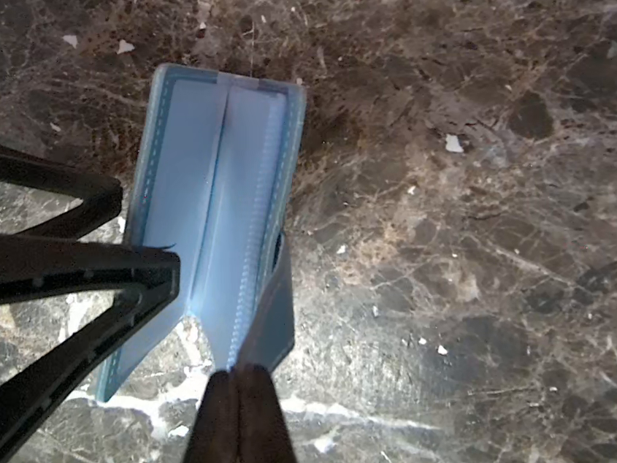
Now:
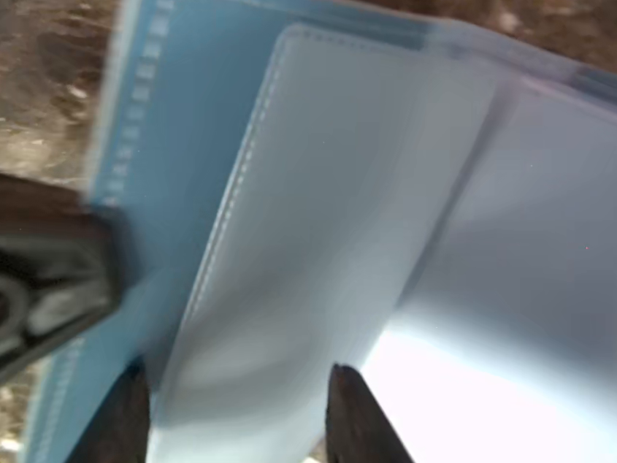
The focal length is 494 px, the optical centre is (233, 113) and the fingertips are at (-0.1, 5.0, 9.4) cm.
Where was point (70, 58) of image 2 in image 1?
[51, 105]
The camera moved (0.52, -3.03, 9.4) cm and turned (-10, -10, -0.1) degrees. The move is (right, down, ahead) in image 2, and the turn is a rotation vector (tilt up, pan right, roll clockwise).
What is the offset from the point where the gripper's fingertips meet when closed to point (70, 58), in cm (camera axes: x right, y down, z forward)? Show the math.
In image 1: (51, 105)
Lens distortion: small
Corrected for the turn = (51, 105) rotated by (10, 10, 0.1) degrees = (142, 20)
Disparity in x = 142 − 70 = 72 px
Pixels from centre = 142 − 233 = -91 px
Depth = (focal length × move right − pixels from centre × move ahead) / disparity = (494 × 0.52 − (-91) × 9.4) / 72 = (256.88 − (-855.4)) / 72 = 1112.28 / 72 = 15.4 cm
Right of the camera = (x − centre x) × depth / focal length = (70 − 233) × 15.4 / 494 = -5.1 cm
Down from the camera = (y − centre y) × depth / focal length = (58 − 113) × 15.4 / 494 = -1.7 cm
From the fingertips = (right, down, depth) − fingertips = (-5.1, -1.7, 15.4) − (-0.1, 5.0, 9.4) = (-5.0, -6.7, 6.0) cm
Between the fingers? no
